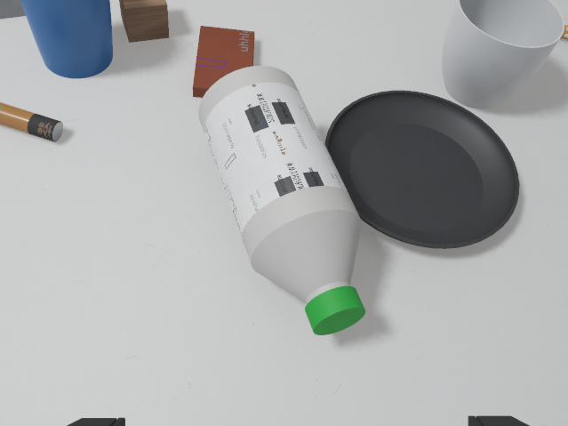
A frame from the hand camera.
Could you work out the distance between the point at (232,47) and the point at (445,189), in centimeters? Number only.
19.5

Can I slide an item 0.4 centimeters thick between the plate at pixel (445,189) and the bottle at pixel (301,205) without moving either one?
Yes.

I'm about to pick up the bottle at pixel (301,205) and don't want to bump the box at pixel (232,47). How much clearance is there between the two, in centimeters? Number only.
3.3

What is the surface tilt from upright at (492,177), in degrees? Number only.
64

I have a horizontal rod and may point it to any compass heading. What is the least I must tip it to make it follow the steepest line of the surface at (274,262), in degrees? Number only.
72

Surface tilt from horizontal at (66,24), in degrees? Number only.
88

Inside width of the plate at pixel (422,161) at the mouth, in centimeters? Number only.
13.4

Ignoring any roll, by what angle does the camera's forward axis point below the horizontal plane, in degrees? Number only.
55

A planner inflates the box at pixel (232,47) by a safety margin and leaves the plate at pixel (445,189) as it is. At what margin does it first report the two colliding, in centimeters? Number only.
6.4

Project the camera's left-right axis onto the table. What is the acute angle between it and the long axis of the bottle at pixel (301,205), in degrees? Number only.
71

